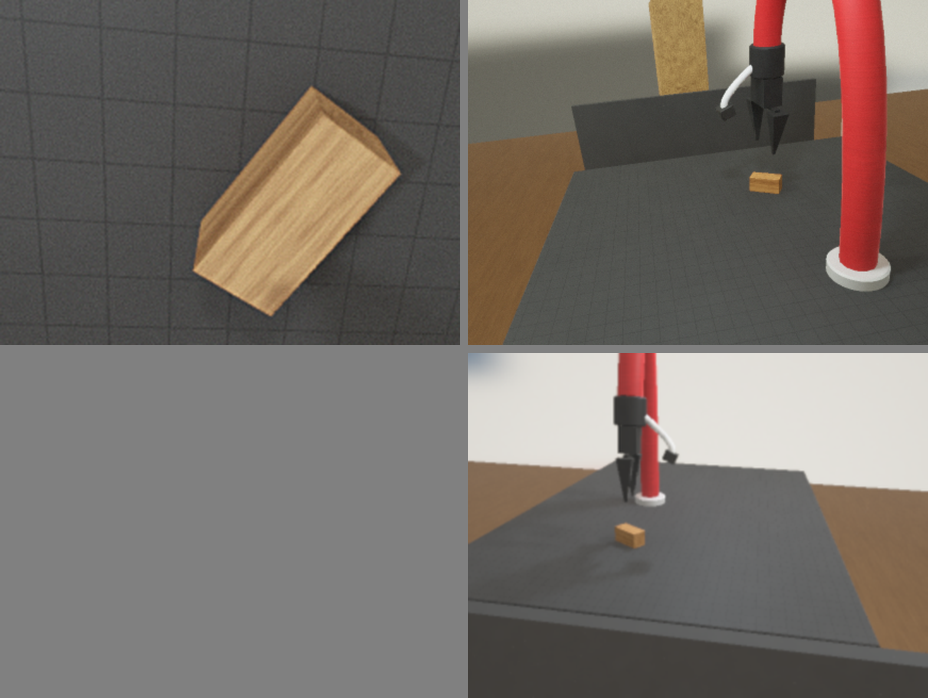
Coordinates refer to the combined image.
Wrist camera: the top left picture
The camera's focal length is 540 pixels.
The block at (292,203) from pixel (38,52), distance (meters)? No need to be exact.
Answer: 0.10
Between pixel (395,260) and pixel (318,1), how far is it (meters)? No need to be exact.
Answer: 0.11
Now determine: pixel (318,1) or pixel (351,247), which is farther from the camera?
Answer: pixel (351,247)
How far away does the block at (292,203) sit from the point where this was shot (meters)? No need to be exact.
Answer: 0.17
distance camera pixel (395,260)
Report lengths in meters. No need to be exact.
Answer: 0.22
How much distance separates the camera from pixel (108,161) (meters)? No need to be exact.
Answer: 0.21
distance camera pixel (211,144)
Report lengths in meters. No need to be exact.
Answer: 0.20
